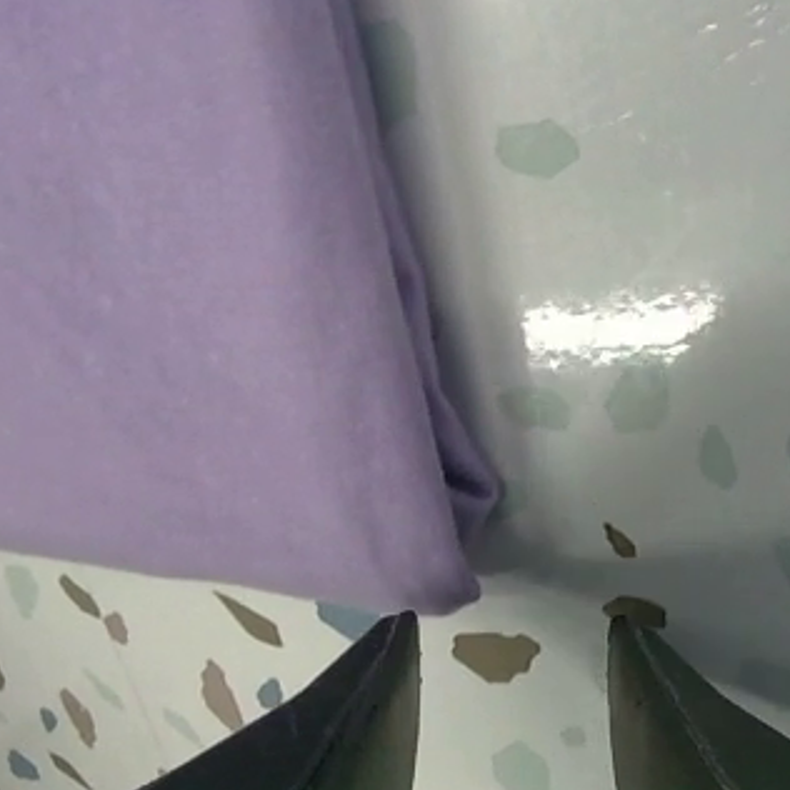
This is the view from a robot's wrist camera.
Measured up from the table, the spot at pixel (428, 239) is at 0 millimeters.
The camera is 112 millimeters above the table.
